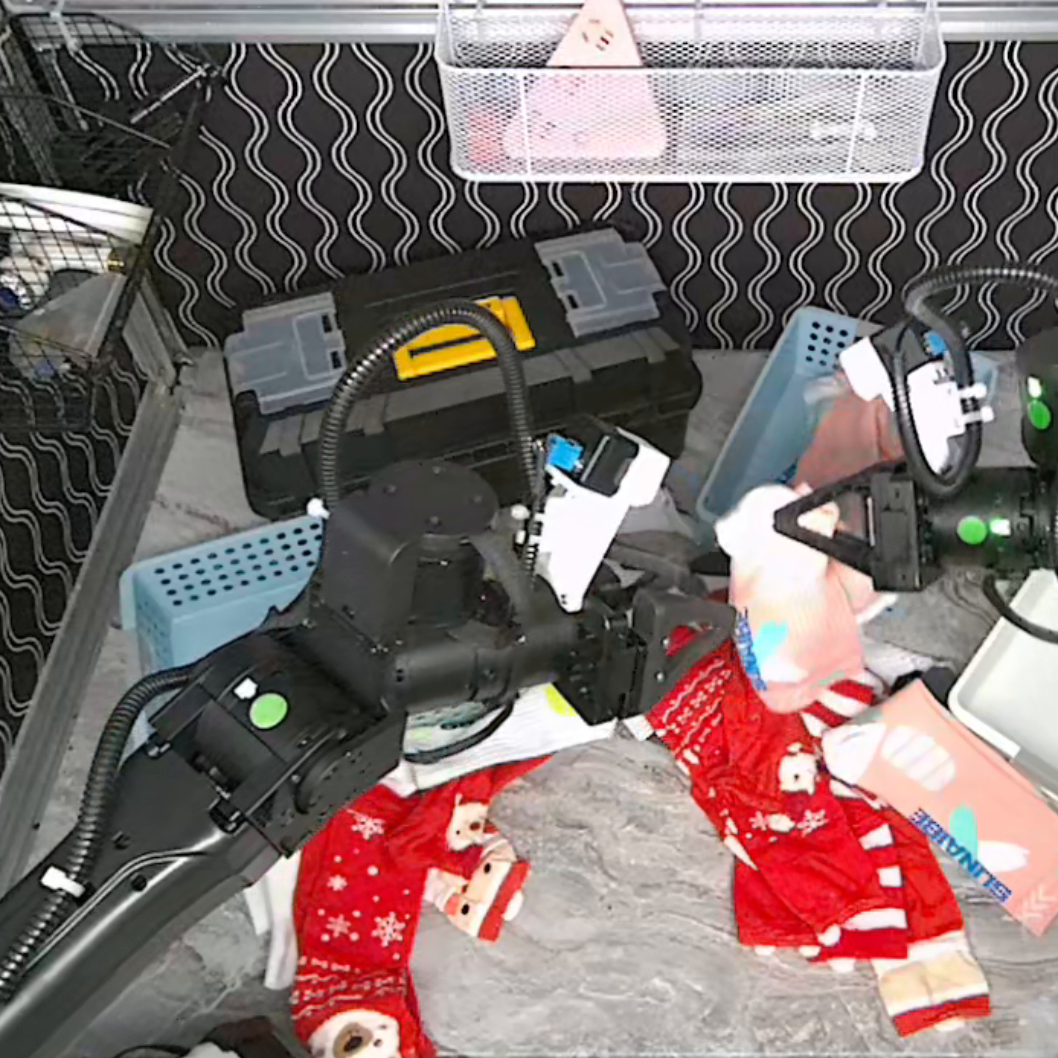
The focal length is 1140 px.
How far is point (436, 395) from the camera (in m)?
0.97
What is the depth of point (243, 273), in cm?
118.9
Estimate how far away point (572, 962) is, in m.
0.84
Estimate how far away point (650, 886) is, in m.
0.88
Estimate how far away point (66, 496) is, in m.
1.08
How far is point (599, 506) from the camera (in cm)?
56.1
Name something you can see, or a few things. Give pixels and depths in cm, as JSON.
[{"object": "pink sock by white basket", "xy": [961, 782], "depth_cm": 86.6}, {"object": "pink triangle card", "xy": [593, 101], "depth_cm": 88.2}]
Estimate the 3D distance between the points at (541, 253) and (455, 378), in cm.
16.3
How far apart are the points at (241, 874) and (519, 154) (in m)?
0.62
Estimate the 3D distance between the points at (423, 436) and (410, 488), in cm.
48.3
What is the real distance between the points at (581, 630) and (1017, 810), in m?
0.46
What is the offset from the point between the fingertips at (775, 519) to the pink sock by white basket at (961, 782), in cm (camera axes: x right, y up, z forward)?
16.1, -20.7, 17.4
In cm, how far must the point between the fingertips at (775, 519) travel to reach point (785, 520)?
1.1
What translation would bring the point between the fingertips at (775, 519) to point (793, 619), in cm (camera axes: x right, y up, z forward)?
1.5, -6.5, 2.8
